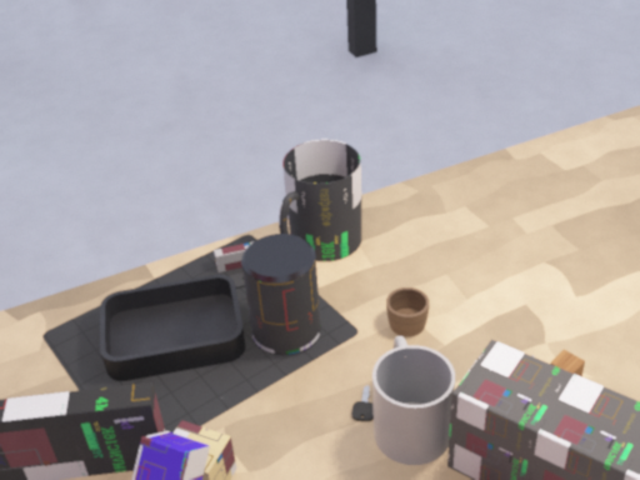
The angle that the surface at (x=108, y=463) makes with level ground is 90 degrees.
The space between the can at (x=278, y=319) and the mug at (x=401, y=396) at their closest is 9 cm.
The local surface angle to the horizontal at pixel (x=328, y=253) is 89 degrees.
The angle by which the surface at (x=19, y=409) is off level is 0 degrees.
